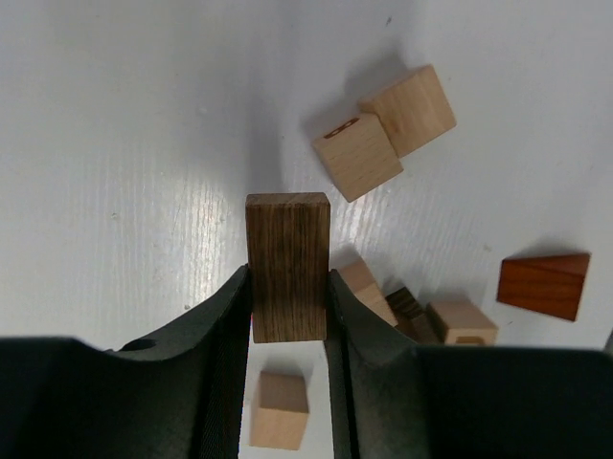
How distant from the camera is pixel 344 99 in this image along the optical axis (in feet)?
0.616

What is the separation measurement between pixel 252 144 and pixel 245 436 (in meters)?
0.149

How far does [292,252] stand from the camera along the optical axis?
0.136 meters

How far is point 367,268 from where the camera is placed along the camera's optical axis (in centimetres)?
20.5

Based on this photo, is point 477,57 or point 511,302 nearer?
point 477,57

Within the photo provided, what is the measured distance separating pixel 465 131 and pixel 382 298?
99 millimetres

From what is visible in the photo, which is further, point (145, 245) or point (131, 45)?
point (145, 245)

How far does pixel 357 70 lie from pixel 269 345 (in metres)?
0.151

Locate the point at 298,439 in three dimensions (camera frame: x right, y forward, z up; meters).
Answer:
(-0.001, 0.029, -0.016)

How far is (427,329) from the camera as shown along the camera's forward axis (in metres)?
0.203

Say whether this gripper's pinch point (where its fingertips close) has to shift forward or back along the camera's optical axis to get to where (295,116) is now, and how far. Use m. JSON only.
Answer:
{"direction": "forward", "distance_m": 0.039}

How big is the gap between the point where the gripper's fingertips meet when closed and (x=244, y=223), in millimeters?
65

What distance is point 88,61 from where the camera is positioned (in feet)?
0.564

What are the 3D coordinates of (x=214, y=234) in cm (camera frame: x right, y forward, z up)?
(-5.0, 20.4, -0.2)

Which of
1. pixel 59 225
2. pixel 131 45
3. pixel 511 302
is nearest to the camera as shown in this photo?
pixel 131 45

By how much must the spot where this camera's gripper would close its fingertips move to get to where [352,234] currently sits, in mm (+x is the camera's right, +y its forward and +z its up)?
(33, 62, 16)

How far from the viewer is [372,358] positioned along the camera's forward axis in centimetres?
3.3

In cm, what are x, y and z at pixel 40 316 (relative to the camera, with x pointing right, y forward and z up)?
(-15.0, 21.1, -4.9)

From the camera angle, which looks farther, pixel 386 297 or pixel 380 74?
pixel 386 297

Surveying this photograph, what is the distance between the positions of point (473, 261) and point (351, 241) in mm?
77

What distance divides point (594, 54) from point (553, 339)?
0.577ft

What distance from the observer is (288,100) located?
18.6 centimetres

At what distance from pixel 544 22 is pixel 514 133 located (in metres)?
0.054

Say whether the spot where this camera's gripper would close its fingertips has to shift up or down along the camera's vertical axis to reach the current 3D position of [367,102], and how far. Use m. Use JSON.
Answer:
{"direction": "up", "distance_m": 0.076}

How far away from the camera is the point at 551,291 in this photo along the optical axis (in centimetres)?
21.3

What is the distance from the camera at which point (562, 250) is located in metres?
0.228

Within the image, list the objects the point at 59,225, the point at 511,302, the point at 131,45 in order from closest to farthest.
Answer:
the point at 131,45
the point at 59,225
the point at 511,302
